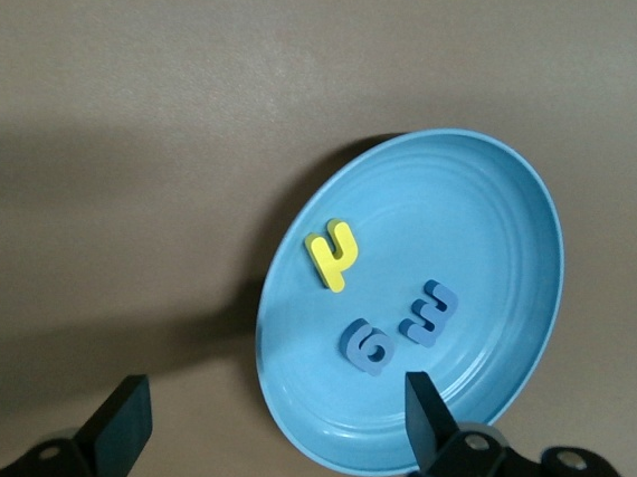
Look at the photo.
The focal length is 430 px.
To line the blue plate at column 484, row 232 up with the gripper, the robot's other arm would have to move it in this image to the left.
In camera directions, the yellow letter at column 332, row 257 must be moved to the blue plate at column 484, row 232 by 10 centimeters right, 1 centimeter up and 5 centimeters forward.
